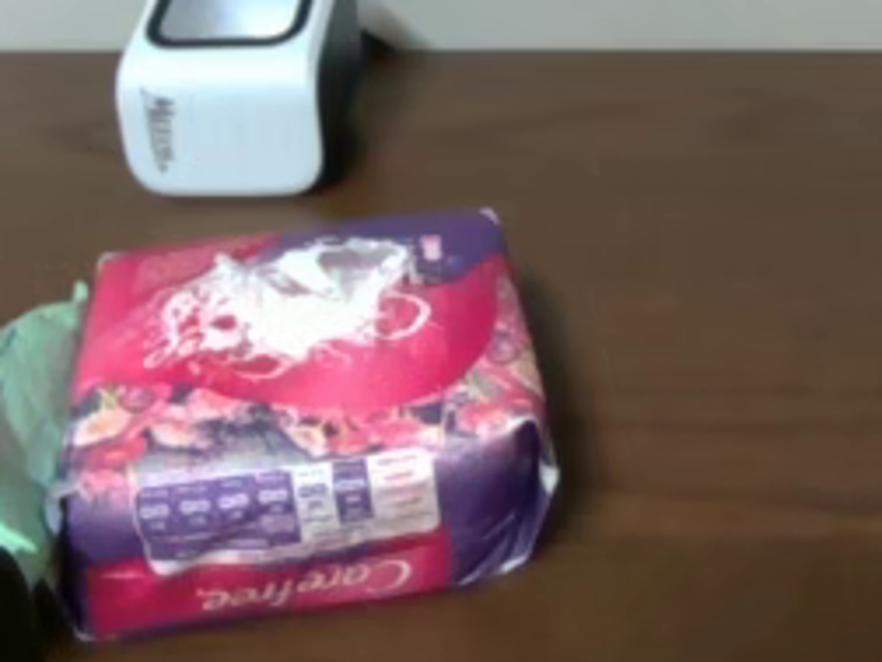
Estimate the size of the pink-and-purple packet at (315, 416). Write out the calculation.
Actual size ≈ 12.0 cm
Opposite edges: (65, 452), (540, 384)
Size in the image = sqrt((540 - 65)^2 + (452 - 384)^2) = 480 px
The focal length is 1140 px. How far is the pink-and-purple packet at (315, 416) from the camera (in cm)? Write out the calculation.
Depth = focal length * actual size / size in the image = 1140 * 12.0 / 480 = 28.5 cm
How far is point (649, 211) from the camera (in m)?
0.472
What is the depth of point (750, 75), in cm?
57.8
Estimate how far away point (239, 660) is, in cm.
29.3
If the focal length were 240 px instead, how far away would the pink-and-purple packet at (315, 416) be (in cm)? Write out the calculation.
Depth = focal length * actual size / size in the image = 240 * 12.0 / 480 = 6.0 cm
